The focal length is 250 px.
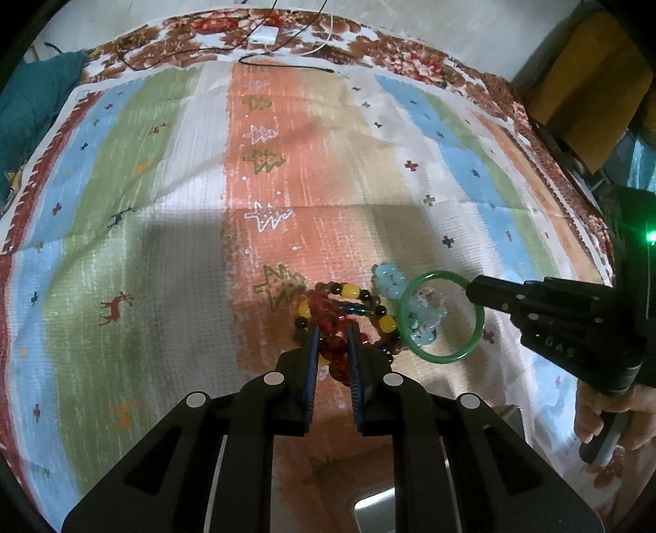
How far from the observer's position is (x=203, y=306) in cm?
17.0

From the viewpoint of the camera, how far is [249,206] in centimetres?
21.8

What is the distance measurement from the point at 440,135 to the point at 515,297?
1.263 feet

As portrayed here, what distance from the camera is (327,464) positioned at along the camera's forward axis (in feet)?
0.468

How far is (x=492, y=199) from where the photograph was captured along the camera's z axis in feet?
1.120

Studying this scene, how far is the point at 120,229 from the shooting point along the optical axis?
0.514ft

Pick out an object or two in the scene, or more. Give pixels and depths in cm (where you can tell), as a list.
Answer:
- red bead bracelet (328, 323)
- brown box (591, 85)
- striped cloth (163, 245): 17.8 cm
- pale blue bead bracelet (390, 279)
- white charger (264, 37)

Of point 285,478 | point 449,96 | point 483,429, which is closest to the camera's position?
point 483,429

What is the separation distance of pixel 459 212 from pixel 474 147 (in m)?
0.265

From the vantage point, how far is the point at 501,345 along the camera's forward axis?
0.224 metres

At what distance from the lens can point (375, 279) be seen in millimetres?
221

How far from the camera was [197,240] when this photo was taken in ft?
0.622

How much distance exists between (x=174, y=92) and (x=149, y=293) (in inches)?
13.51

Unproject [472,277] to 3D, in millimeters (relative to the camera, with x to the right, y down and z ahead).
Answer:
(159, 8, 256)

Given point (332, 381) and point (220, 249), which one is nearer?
point (332, 381)

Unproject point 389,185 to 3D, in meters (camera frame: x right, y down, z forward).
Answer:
(0.067, -0.100, 0.280)

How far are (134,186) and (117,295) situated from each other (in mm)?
117

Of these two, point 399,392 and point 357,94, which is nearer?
point 399,392
